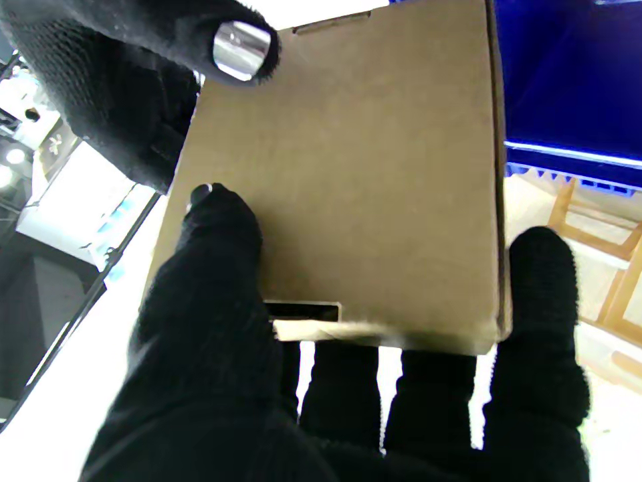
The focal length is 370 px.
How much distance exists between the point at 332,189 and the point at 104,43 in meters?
0.10

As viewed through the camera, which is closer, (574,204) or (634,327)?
(634,327)

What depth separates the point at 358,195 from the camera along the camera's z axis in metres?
0.10

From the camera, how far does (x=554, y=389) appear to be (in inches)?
3.49

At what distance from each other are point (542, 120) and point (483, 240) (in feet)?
0.74

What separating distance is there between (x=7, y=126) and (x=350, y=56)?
5.06m

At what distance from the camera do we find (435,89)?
104 mm

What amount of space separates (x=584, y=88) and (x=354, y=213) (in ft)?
0.81

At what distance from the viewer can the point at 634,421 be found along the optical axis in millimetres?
413

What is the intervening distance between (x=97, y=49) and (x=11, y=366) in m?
4.15

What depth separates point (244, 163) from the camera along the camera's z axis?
12.0cm

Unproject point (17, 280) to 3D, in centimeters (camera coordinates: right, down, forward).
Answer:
(-314.8, 40.9, 384.8)

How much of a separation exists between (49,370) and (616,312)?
1.17 meters

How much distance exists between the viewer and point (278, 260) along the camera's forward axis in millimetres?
104

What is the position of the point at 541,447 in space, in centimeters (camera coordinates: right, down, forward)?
(5.3, 4.9, 8.3)

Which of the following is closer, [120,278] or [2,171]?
[120,278]

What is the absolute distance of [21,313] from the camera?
351.3 cm

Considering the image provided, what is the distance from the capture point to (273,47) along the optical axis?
0.10m

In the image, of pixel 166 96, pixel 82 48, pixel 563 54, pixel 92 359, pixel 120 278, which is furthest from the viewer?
pixel 120 278

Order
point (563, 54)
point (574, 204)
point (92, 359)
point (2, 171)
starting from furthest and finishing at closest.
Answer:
point (2, 171) → point (92, 359) → point (574, 204) → point (563, 54)

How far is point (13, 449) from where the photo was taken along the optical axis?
0.84 m

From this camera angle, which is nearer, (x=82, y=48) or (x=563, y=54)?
(x=82, y=48)

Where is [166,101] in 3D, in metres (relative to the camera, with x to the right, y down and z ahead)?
(-0.064, -0.058, 0.156)
